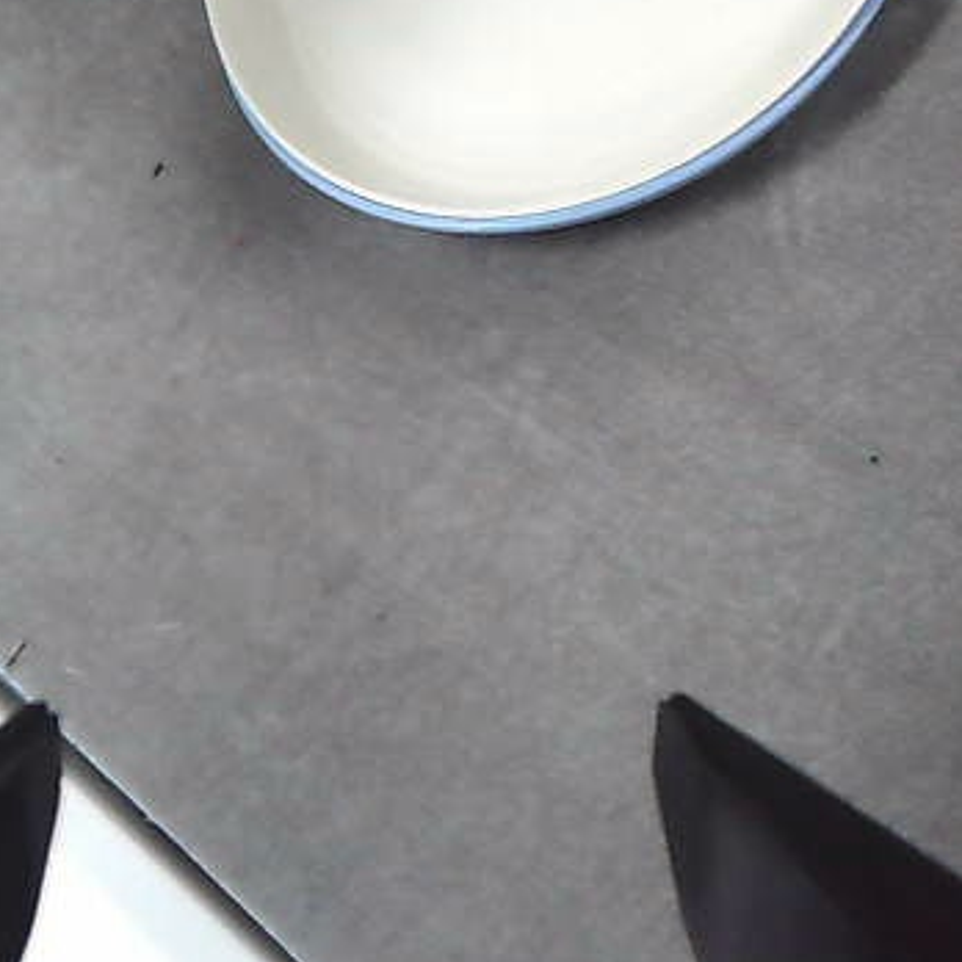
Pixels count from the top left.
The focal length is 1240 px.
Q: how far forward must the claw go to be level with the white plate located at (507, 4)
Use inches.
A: around 11 inches
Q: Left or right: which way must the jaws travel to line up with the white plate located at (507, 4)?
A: right
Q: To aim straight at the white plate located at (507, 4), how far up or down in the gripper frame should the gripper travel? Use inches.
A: up by 2 inches
